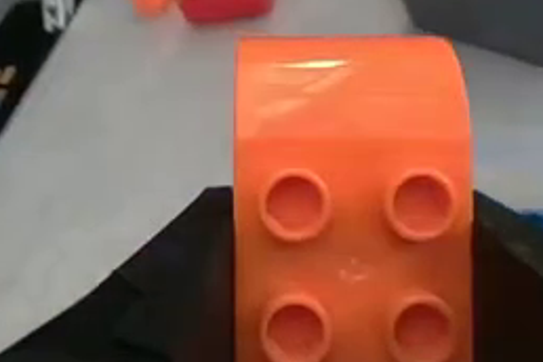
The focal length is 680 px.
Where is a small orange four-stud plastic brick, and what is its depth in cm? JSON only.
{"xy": [346, 203], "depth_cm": 9.1}
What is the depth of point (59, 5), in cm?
57.3
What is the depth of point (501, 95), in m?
0.346
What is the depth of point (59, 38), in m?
0.572
